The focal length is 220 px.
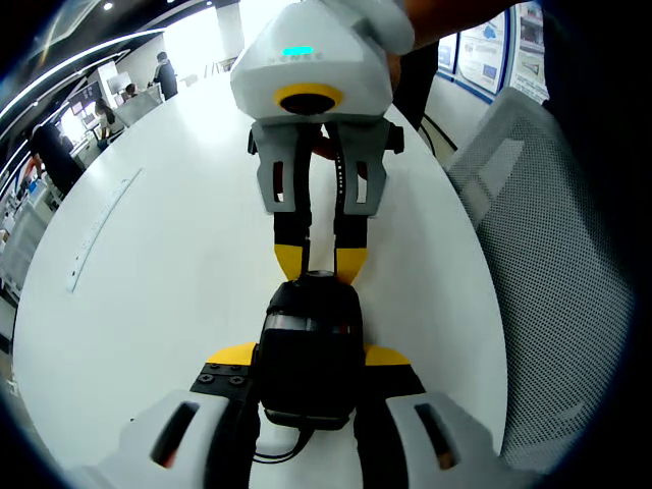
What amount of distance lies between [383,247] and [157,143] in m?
0.60

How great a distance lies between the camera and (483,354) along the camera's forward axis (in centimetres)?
13.0

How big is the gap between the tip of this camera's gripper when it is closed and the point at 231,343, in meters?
0.08

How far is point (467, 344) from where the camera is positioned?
13.8 cm

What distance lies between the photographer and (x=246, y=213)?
227 millimetres

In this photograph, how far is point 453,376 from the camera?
0.12 metres

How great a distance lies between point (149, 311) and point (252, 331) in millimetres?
118

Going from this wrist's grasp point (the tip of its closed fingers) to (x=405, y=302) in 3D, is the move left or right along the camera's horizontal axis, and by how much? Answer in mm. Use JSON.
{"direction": "right", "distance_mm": 71}

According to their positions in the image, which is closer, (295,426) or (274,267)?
(295,426)

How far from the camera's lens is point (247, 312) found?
0.540ft

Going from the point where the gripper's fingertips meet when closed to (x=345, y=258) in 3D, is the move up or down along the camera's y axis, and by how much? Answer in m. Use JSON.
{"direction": "up", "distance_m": 0.051}

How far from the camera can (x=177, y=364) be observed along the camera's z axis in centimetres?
13.5

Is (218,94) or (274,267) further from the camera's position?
(218,94)

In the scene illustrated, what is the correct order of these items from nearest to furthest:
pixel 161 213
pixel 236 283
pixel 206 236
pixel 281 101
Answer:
1. pixel 281 101
2. pixel 236 283
3. pixel 206 236
4. pixel 161 213

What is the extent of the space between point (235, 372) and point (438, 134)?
2558 mm

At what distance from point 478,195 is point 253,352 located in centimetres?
31.7

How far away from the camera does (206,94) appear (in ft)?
2.22

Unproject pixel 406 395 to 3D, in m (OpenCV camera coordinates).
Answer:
(0.032, 0.053, 0.059)

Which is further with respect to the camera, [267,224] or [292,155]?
[267,224]

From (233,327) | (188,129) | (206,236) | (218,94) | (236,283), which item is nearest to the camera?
(233,327)

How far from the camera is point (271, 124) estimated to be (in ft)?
0.40

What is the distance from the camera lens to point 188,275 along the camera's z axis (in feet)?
0.60

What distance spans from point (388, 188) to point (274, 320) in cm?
21.7

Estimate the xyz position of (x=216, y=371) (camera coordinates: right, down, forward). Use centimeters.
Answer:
(-4.4, 5.4, 7.5)

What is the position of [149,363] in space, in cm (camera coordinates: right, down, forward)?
(-15.5, 10.7, 13.1)

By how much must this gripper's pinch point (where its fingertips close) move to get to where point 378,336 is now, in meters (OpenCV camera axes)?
(0.044, 0.010, 0.035)

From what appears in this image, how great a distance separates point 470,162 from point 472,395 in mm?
289
